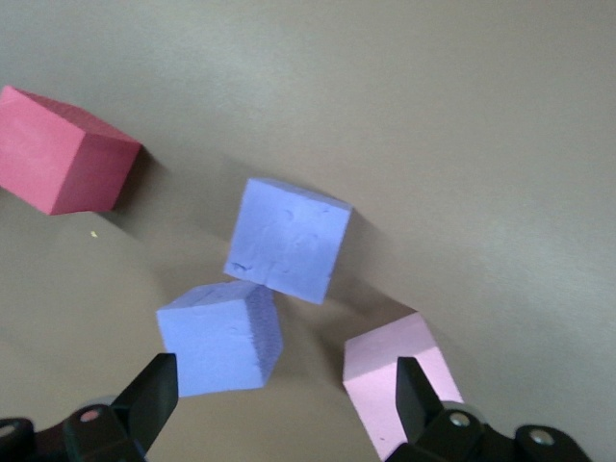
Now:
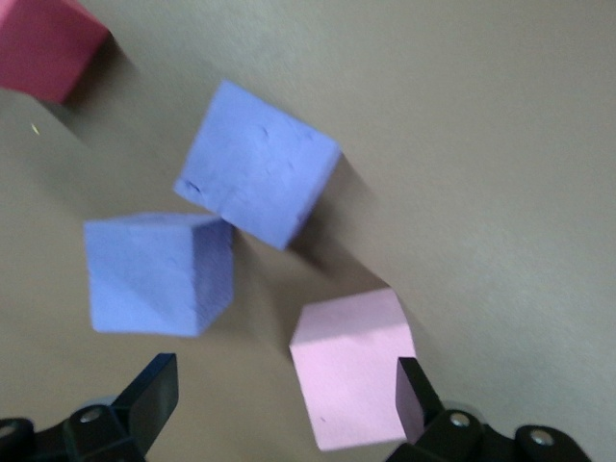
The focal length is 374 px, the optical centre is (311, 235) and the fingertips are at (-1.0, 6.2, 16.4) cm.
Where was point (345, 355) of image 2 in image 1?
[390, 380]
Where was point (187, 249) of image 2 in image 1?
[243, 317]
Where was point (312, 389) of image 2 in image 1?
[368, 414]
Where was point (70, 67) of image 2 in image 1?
[115, 181]
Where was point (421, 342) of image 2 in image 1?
[452, 355]
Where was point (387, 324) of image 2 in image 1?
[419, 348]
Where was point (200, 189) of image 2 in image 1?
[245, 267]
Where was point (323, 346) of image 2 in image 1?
[370, 376]
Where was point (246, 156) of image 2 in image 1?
[278, 234]
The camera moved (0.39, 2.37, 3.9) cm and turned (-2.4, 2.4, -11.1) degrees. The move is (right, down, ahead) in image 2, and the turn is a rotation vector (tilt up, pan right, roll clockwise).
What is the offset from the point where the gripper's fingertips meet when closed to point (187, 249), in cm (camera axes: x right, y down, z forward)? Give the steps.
In image 1: (243, 317)
Lens distortion: small
Corrected for the turn = (243, 317) rotated by (2.4, -2.4, 11.1) degrees = (214, 285)
Disparity in y = 285 − 249 = 36 px
Pixels from centre = 285 − 235 = 50 px
Depth = (focal length × move down − pixels from centre × move ahead) ÷ disparity = (374 × 2.37 − 50 × 3.9) ÷ 36 = (886.38 − 195) ÷ 36 = 691.38 ÷ 36 = 19.2 cm
Right of the camera = (x − centre x) × depth ÷ focal length = (187 − 311) × 19.2 ÷ 374 = -6.4 cm
Down from the camera = (y − centre y) × depth ÷ focal length = (249 − 235) × 19.2 ÷ 374 = 0.7 cm
Offset = (right, down, depth) − fingertips = (-6.4, 0.7, 19.2) − (-1.0, 6.2, 16.4) = (-5.4, -5.5, 2.8) cm
Between the fingers? no
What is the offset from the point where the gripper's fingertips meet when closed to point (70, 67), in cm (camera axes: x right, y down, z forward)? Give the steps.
In image 1: (115, 181)
Lens distortion: small
Corrected for the turn = (115, 181) rotated by (2.4, -2.4, 11.1) degrees = (109, 124)
Disparity in y = 124 − 67 = 57 px
Pixels from centre = 124 − 235 = -111 px
Depth = (focal length × move down − pixels from centre × move ahead) ÷ disparity = (374 × 2.37 − (-111) × 3.9) ÷ 57 = (886.38 − (-432.9)) ÷ 57 = 1319.28 ÷ 57 = 23.1 cm
Right of the camera ≈ -15.0 cm
Down from the camera ≈ -10.5 cm
Offset = (right, down, depth) − fingertips = (-15.0, -10.5, 23.1) − (-1.0, 6.2, 16.4) = (-14.0, -16.7, 6.7) cm
Between the fingers? no
